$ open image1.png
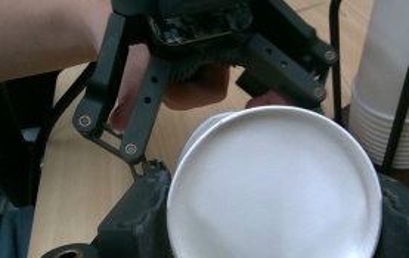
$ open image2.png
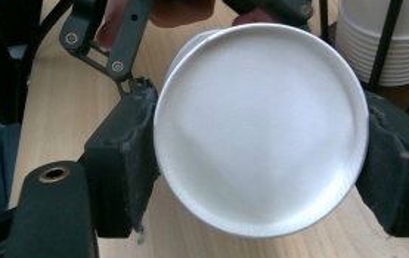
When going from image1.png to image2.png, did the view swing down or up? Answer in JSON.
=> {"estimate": "down"}
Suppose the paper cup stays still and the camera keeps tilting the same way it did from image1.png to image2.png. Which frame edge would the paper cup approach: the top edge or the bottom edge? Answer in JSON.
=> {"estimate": "the top edge"}
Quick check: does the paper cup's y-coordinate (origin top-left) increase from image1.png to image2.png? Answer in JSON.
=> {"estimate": "no"}
